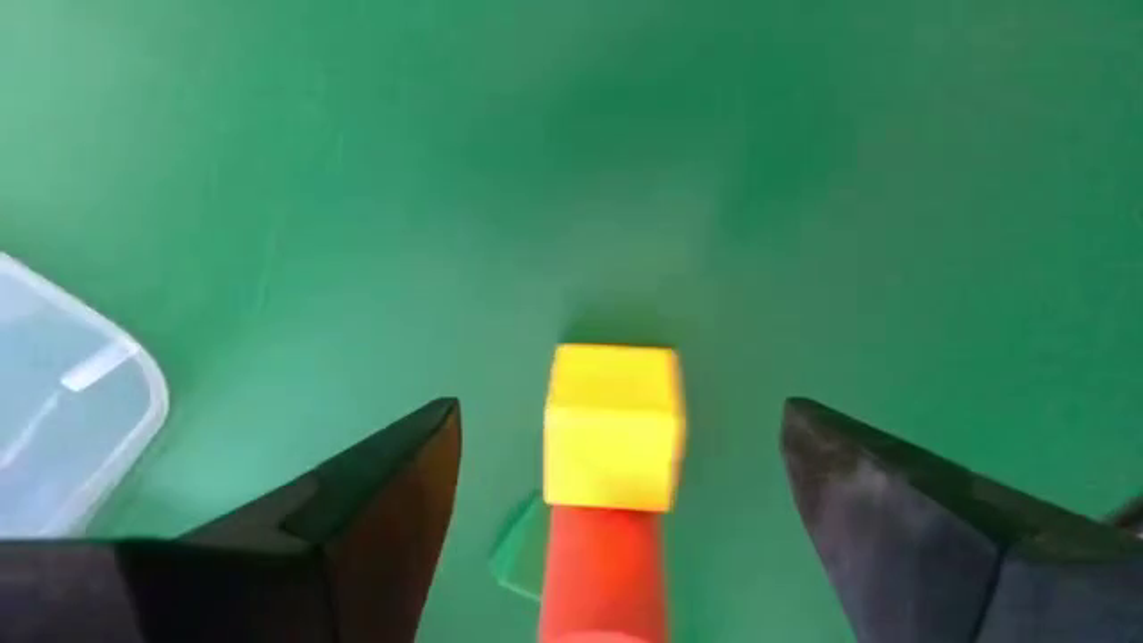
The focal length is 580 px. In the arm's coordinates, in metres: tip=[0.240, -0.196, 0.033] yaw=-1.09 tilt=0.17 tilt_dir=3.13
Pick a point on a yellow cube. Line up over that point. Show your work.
Yellow cube: at (613, 425)
Spot straight below the gripper: (629, 325)
Gap right in the picture ≈ -0.003 m
Gap up in the picture ≈ -0.008 m
Picture right, in the arm's axes = (cos(yaw), sin(yaw)) = (cos(-1.09), sin(-1.09)) = (0.462, -0.887)
Picture up, in the arm's axes = (-sin(yaw), cos(yaw)) = (0.887, 0.462)
Move = gap right × picture right + gap up × picture up = -0.003 × (0.462, -0.887) + (-0.008) × (0.887, 0.462) = (-0.008, -0.001) m
Target = tip + move = (0.240, -0.196) + (-0.008, -0.001) = (0.232, -0.197) m
Distance to move = √((-0.008)² + (-0.001)²) = 0.008 m
Lined up before the move (within 0.02 m)? 0.008 < 0.02, so yes
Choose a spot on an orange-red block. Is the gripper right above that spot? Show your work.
Orange-red block: at (604, 576)
Spot straight below the gripper: (629, 325)
Gap right in the picture ≈ -0.003 m
Gap up in the picture ≈ -0.031 m
Picture right, in the arm's axes = (cos(yaw), sin(yaw)) = (cos(-1.09), sin(-1.09)) = (0.462, -0.887)
Picture up, in the arm's axes = (-sin(yaw), cos(yaw)) = (0.887, 0.462)
Move = gap right × picture right + gap up × picture up = -0.003 × (0.462, -0.887) + (-0.031) × (0.887, 0.462) = (-0.029, -0.012) m
Target = tip + move = (0.240, -0.196) + (-0.029, -0.012) = (0.211, -0.208) m
Distance to move = √((-0.029)² + (-0.012)²) = 0.031 m
Lined up (within 0.02 m)? 0.031 ≥ 0.02, so no
